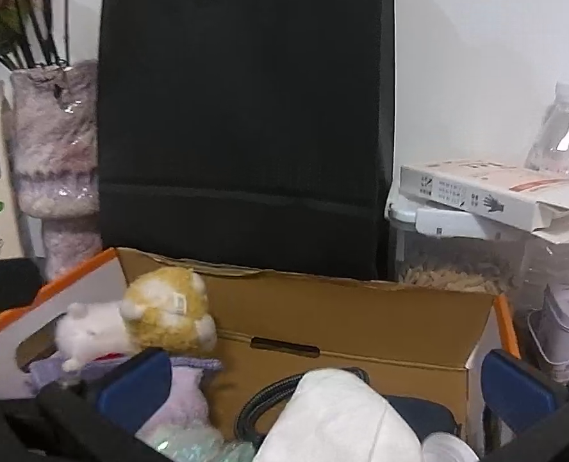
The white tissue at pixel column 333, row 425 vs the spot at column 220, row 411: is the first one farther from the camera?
No.
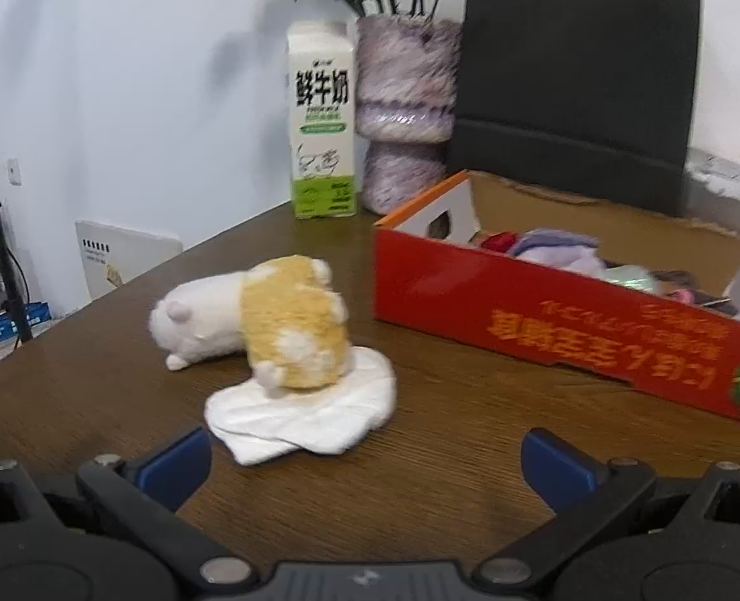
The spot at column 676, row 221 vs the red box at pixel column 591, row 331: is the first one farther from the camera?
Yes.
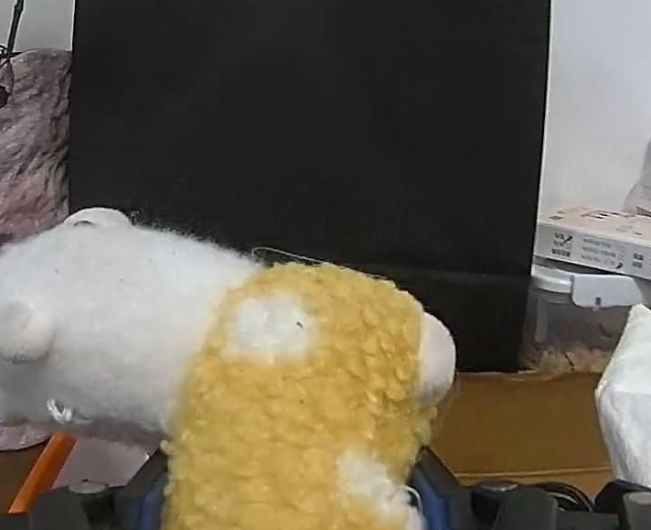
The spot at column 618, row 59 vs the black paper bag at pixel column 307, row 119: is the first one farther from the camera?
Yes.
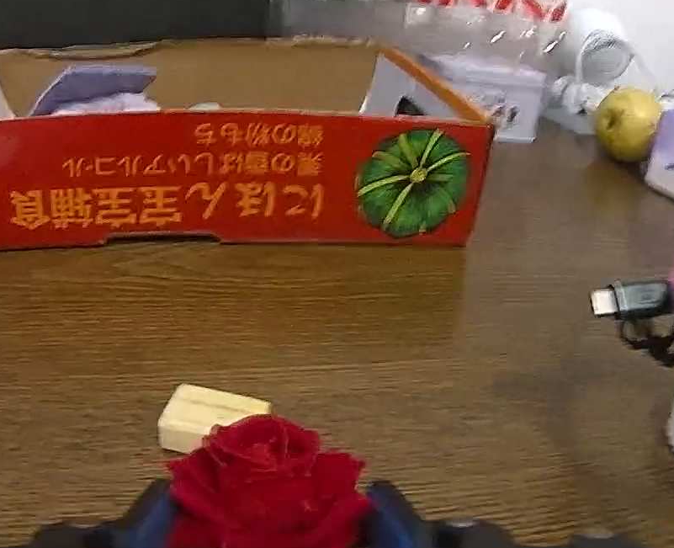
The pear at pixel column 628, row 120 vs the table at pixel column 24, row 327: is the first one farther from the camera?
Yes.
